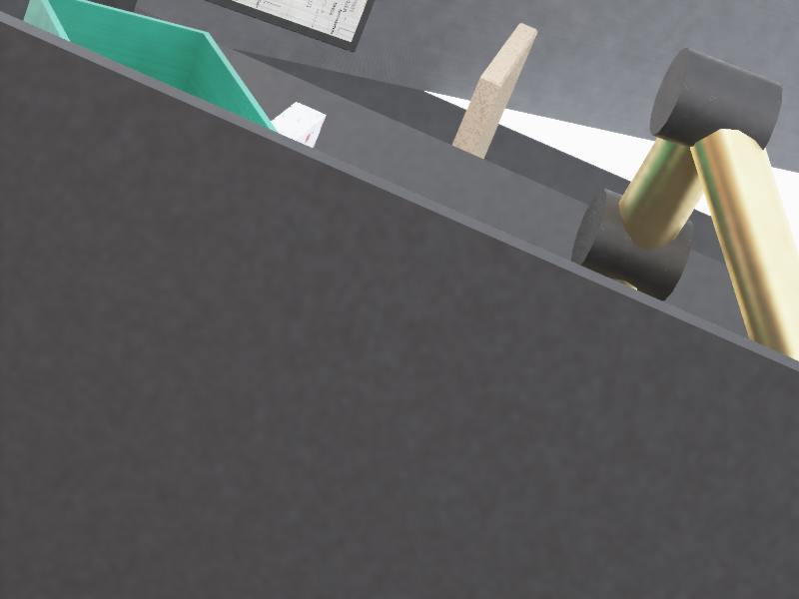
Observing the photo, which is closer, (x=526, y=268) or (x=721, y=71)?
(x=526, y=268)

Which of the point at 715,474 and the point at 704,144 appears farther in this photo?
the point at 704,144

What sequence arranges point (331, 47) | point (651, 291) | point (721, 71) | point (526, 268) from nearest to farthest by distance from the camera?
point (526, 268), point (721, 71), point (651, 291), point (331, 47)

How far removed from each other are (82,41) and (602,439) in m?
1.02

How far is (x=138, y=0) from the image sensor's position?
19.069ft

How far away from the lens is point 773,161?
23.878 ft

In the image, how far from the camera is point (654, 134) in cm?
187.3

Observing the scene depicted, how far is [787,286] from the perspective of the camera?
1.82 metres

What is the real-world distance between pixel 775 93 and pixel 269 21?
2.596ft

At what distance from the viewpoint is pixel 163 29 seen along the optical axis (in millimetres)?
2134

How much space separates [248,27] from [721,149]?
4302 mm

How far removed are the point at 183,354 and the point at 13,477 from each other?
6.32 inches

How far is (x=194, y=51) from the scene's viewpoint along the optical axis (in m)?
2.16

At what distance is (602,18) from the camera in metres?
6.60

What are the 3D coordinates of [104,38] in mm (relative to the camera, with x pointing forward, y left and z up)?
(2116, 317, 280)

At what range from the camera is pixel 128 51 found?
83.97 inches

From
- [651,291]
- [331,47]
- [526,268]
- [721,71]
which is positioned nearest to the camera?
[526,268]

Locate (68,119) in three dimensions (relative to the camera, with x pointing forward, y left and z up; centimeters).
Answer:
(128.4, 21.6, 11.7)

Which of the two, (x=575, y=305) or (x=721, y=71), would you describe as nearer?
(x=575, y=305)

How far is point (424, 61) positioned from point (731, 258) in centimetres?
459.1

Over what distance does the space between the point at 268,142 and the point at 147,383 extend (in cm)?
19.2

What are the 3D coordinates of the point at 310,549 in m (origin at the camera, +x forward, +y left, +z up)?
(1.348, 0.061, -0.171)

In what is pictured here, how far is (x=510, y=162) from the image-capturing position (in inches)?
238.81
